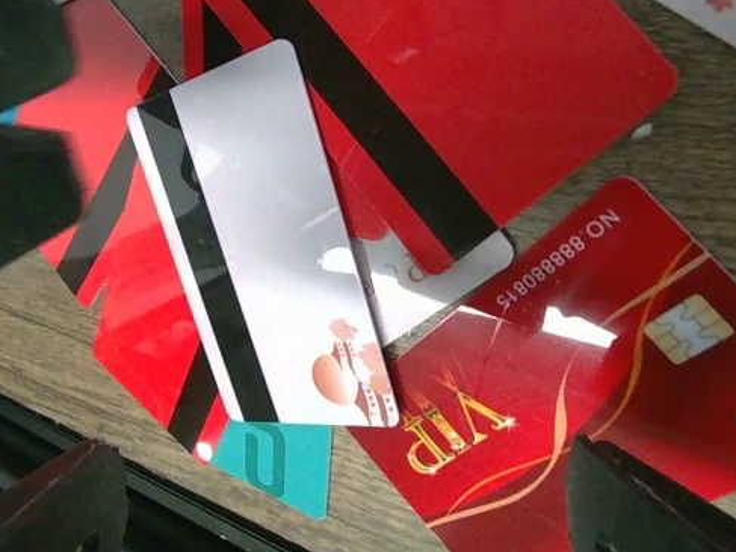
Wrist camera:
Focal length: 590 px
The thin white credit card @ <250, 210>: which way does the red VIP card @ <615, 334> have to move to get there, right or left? Left
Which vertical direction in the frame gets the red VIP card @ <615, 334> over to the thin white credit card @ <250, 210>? Up
